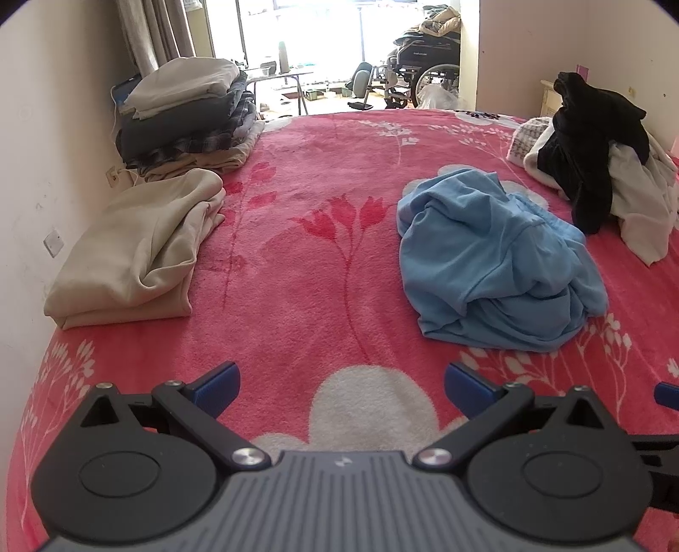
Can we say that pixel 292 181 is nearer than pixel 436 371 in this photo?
No

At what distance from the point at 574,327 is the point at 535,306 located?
0.183ft

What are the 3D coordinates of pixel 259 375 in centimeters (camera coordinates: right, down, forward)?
(-6.8, 6.7, 24.9)

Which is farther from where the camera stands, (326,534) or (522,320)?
(522,320)

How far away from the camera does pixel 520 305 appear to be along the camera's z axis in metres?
0.225

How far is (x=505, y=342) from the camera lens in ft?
0.768

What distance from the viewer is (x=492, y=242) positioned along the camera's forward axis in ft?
0.776

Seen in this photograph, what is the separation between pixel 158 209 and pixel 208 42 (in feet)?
5.986

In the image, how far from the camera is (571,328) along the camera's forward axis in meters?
0.229

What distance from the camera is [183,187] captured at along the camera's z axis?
1.193ft

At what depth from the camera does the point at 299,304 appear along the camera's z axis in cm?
29.9

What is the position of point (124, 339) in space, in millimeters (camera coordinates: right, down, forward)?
(-229, 48, 275)

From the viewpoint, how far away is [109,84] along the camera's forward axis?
0.974 meters

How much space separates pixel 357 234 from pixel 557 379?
263 millimetres

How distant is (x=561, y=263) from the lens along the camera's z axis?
219mm

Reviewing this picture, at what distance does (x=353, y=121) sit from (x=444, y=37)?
5.079 ft

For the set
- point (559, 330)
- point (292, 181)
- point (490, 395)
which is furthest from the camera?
point (292, 181)

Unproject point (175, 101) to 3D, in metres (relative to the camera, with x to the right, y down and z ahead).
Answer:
(-0.301, -0.345, 0.440)

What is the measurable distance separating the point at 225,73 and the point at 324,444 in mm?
607

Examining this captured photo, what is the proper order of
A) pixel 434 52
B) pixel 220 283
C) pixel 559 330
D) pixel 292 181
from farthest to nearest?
pixel 434 52 → pixel 292 181 → pixel 220 283 → pixel 559 330

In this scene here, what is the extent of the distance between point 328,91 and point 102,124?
2097mm

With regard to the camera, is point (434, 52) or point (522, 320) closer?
point (522, 320)

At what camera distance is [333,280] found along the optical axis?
0.317 m
